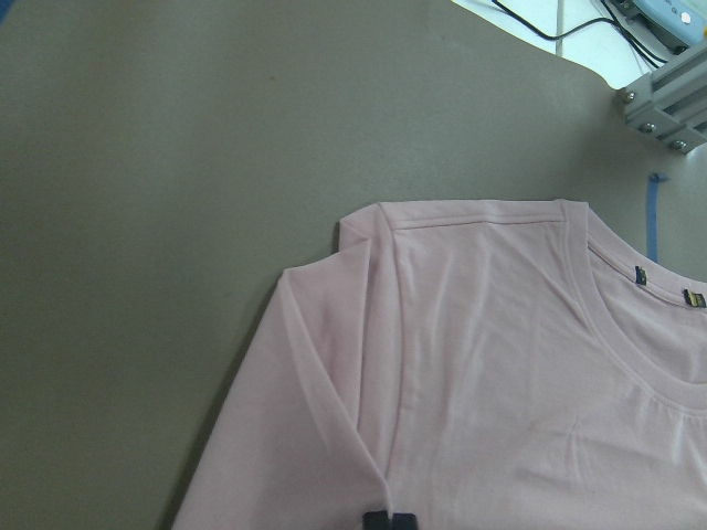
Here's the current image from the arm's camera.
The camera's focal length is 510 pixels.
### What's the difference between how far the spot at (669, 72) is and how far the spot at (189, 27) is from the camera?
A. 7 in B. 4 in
B

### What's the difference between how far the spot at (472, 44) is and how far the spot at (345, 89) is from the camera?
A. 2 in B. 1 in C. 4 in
A

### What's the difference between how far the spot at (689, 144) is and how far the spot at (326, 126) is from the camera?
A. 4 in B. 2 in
A

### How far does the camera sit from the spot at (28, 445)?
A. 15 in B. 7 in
B

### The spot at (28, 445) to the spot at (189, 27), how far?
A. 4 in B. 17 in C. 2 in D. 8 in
D

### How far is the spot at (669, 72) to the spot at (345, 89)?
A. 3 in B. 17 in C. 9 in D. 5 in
C

